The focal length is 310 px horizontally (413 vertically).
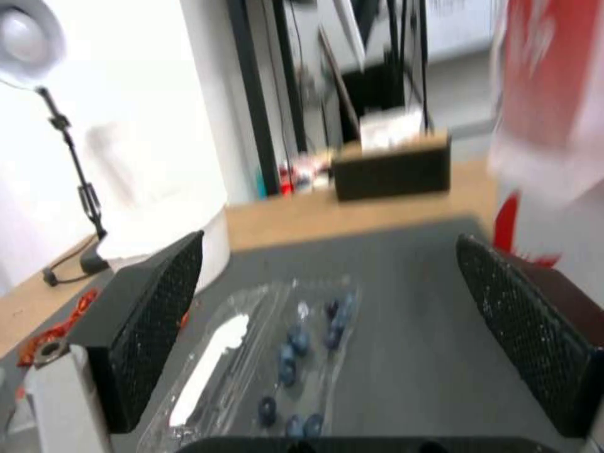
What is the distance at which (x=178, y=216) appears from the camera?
639mm

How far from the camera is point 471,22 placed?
199.8 cm

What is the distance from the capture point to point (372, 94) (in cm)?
235.2

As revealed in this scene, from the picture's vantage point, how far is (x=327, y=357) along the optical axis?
0.345 metres

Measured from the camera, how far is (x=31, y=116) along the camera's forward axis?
840 mm

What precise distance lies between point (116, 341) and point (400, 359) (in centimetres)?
29.6

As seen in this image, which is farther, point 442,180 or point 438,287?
point 442,180

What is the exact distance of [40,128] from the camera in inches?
33.44

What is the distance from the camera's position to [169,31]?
707 mm

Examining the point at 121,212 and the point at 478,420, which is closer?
the point at 478,420

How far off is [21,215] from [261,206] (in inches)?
32.29

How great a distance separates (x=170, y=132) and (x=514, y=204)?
74.6cm

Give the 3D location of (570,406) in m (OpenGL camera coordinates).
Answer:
(0.065, -0.032, -0.072)

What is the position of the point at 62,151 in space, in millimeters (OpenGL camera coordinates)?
(-688, 169, -865)

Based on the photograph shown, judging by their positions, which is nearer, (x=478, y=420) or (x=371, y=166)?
(x=478, y=420)

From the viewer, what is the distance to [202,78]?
75.9cm

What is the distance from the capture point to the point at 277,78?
1141 millimetres

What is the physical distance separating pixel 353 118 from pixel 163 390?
2.277m

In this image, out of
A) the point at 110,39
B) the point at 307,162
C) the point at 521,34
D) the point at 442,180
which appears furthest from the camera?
the point at 307,162

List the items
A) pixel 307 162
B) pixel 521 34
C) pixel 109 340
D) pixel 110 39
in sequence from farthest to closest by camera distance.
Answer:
pixel 307 162
pixel 110 39
pixel 521 34
pixel 109 340

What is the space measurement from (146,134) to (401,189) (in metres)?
0.655

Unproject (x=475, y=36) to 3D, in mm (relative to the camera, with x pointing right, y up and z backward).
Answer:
(1176, 981, -2022)

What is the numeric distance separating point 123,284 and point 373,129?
0.611 metres
